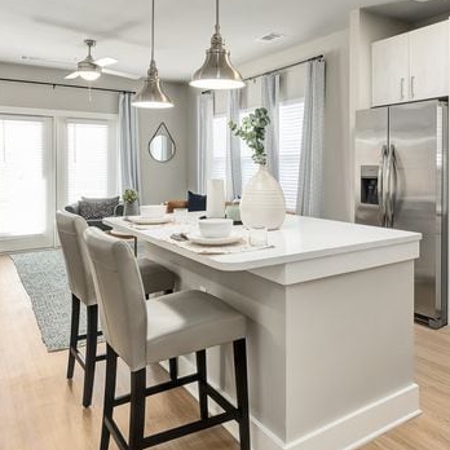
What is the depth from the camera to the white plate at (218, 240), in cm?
195.3
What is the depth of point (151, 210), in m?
2.869
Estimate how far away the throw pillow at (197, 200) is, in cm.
609.8
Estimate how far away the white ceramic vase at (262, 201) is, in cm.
241.0
